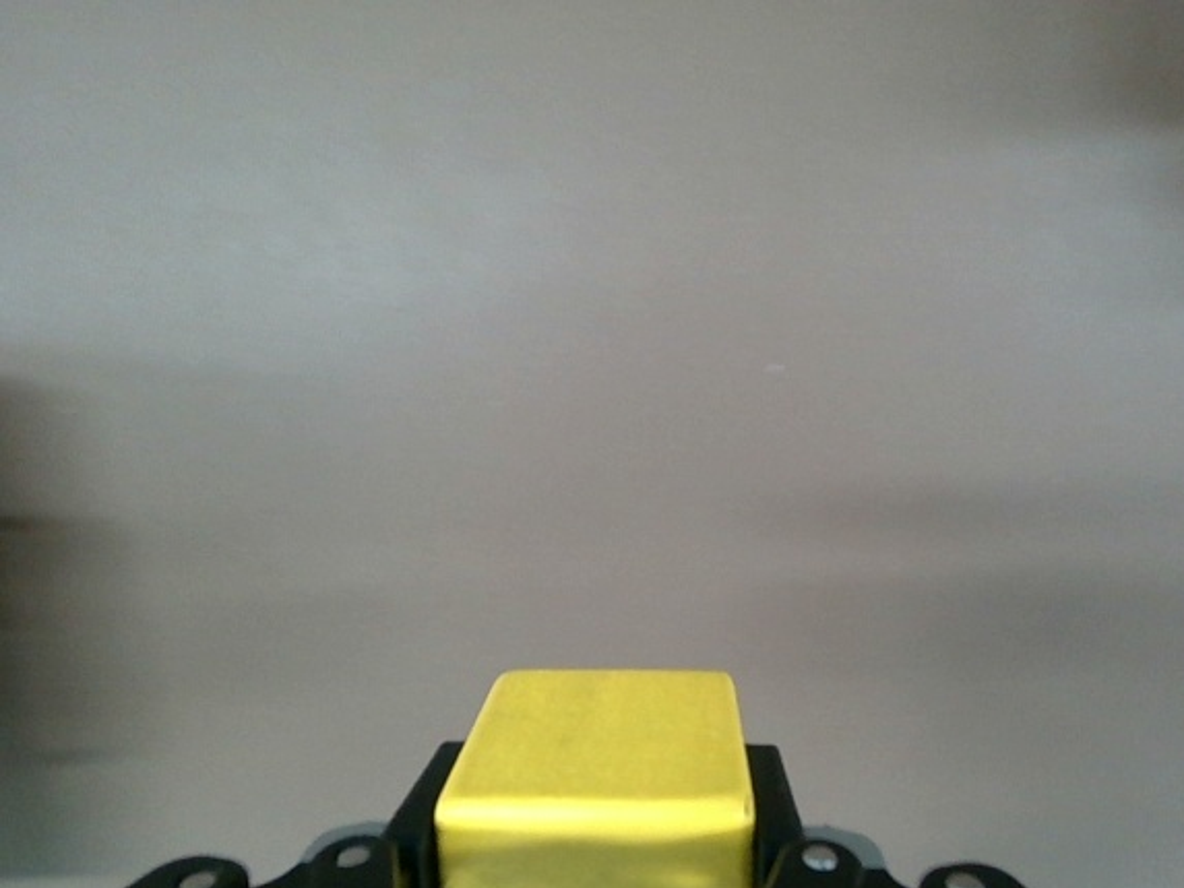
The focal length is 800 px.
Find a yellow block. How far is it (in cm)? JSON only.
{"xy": [600, 816], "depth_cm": 13.2}
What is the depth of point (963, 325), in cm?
48.0
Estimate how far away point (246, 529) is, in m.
0.518
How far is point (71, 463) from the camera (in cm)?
51.2
